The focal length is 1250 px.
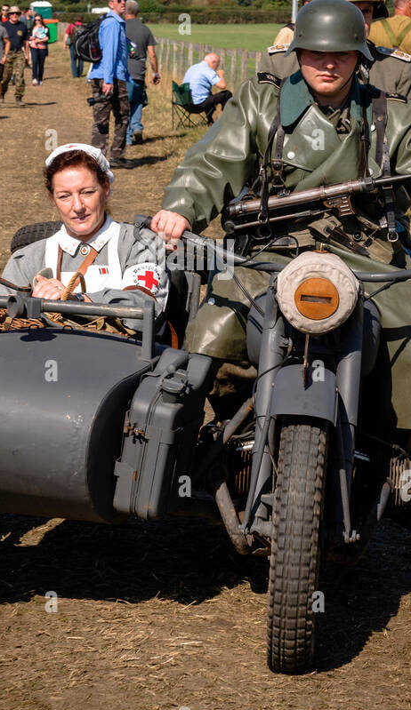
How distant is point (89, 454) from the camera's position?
372 centimetres

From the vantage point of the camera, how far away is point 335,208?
4.21 meters

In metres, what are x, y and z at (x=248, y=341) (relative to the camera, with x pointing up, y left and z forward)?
(0.04, -0.14, 4.12)

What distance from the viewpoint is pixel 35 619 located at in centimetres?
431

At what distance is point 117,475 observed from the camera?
389 cm

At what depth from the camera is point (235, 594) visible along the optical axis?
4610 millimetres

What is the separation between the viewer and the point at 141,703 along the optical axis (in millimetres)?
3746

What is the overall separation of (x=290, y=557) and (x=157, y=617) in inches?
35.4

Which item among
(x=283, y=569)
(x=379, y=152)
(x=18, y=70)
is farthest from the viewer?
(x=18, y=70)

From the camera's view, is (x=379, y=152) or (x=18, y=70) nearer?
(x=379, y=152)

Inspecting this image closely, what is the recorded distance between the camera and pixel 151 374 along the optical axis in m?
3.95

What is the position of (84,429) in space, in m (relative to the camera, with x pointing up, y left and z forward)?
(-0.22, 0.36, 3.70)

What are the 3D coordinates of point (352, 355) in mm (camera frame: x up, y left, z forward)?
(1, -449, 3822)

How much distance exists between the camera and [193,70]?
19.8 metres

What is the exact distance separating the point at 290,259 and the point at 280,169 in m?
0.33

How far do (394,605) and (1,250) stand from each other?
25.4 ft

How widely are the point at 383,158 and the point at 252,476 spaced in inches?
48.4

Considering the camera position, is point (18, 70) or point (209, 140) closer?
point (209, 140)

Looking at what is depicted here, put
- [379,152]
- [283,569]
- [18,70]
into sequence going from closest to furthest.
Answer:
[283,569], [379,152], [18,70]

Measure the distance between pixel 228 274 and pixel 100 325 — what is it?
19.2 inches

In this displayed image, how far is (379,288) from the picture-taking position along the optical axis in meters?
4.17

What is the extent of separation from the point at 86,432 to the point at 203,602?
1.09m

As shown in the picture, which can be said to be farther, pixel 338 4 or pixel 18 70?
pixel 18 70
